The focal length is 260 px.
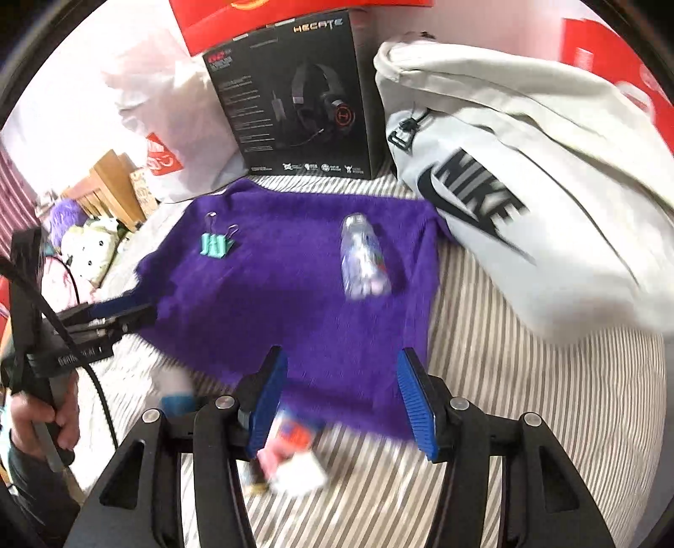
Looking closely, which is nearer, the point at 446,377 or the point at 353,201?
the point at 446,377

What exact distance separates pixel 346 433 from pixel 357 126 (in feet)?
1.035

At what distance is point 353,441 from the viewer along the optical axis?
17.0 centimetres

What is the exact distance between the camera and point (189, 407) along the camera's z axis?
0.572 ft

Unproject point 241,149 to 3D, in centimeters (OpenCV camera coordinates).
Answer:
(-15.9, -21.5, 34.4)

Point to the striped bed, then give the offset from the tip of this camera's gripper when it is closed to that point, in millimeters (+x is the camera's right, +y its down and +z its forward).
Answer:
(527,401), offset (151, 57, 28)

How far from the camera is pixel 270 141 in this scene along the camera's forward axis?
0.318 metres

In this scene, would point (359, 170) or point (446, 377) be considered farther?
point (359, 170)

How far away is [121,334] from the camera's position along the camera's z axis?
16.2cm

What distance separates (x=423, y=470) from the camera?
5.83 inches

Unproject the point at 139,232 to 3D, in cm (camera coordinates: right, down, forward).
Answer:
(-40.1, -10.7, 38.7)

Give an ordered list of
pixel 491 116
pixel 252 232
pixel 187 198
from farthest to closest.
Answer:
pixel 187 198 > pixel 252 232 > pixel 491 116

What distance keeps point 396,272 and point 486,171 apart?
122mm

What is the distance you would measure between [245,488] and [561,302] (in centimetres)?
27.7

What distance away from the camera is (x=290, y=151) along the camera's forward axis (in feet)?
1.070

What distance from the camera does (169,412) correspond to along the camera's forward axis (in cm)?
16.5

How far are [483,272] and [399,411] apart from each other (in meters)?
0.162

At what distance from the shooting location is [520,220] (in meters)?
0.149
